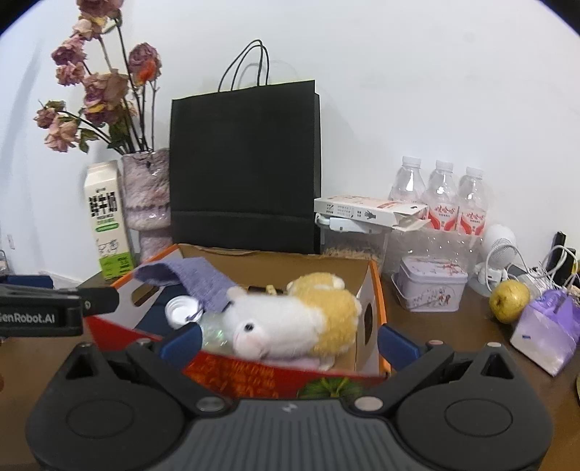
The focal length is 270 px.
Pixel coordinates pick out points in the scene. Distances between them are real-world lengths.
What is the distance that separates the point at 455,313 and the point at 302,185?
0.31 metres

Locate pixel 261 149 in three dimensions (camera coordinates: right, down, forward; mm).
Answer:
(-42, -163, 366)

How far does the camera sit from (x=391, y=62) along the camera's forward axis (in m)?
0.36

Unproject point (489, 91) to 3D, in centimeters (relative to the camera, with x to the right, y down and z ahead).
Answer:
(37.7, -32.1, 32.5)

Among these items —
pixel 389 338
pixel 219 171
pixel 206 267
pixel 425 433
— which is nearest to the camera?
pixel 425 433

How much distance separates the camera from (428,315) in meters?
0.37

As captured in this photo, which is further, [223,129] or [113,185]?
[113,185]

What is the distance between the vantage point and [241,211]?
0.41 m

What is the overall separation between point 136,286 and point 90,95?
32.2 centimetres

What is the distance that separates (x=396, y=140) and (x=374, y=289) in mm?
283

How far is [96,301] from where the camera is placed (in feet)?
0.47

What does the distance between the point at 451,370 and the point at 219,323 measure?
227 mm

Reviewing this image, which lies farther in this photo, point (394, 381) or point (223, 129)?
point (223, 129)

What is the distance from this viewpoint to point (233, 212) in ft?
1.36

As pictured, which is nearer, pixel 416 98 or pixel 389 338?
pixel 389 338

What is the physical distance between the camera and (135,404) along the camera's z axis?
4.9 centimetres

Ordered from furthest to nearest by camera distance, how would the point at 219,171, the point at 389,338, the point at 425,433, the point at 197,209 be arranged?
the point at 197,209, the point at 219,171, the point at 389,338, the point at 425,433

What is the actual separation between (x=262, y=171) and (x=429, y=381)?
363 millimetres

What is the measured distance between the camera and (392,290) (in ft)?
1.43

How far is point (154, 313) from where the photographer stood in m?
0.29

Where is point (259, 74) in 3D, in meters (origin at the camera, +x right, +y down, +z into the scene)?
(-0.058, -0.353, 0.419)

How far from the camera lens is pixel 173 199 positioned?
0.43 metres

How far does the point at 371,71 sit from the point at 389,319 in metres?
0.42
